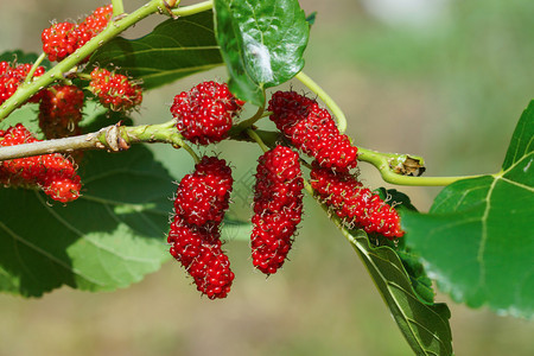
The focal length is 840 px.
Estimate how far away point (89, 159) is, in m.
0.201
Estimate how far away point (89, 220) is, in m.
0.207
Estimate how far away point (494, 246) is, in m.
0.143
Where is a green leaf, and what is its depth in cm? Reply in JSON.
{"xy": [164, 51], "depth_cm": 18.2}
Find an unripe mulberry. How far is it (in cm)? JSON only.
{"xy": [203, 227], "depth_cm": 16.0}
